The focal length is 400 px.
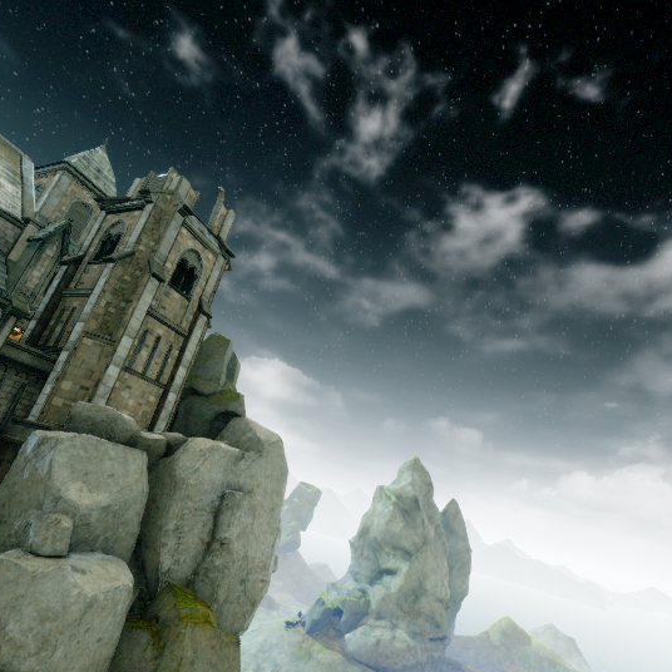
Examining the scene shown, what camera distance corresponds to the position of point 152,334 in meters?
23.4

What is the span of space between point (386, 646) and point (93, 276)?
5127 centimetres

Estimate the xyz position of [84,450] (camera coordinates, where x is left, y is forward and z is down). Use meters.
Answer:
(10.63, 16.93, 4.93)

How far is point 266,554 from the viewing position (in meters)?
22.3

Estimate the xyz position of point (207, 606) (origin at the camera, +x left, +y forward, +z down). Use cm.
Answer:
(592, 1789, 1254)

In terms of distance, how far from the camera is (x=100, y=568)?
46.6 ft

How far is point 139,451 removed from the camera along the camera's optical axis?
59.9ft

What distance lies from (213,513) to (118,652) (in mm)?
6663

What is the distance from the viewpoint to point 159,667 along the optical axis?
14325 mm

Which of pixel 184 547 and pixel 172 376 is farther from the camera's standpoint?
pixel 172 376

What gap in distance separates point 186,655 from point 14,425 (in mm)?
13121

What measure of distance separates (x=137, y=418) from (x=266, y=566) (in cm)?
1112

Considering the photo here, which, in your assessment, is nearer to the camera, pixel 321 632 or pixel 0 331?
pixel 0 331

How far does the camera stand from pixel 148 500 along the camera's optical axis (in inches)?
750

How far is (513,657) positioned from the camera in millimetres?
63185

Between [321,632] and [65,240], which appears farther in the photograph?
[321,632]

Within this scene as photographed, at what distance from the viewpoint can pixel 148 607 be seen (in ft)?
55.4

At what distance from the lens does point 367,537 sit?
63251mm

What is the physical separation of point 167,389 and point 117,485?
25.8ft

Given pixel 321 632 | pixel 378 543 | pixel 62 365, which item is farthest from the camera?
pixel 378 543

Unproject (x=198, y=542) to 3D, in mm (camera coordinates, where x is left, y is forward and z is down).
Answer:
(6737, 19260, 10215)

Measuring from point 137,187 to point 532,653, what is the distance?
87.1m

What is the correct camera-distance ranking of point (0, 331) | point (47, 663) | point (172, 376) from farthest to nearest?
point (172, 376) > point (0, 331) > point (47, 663)
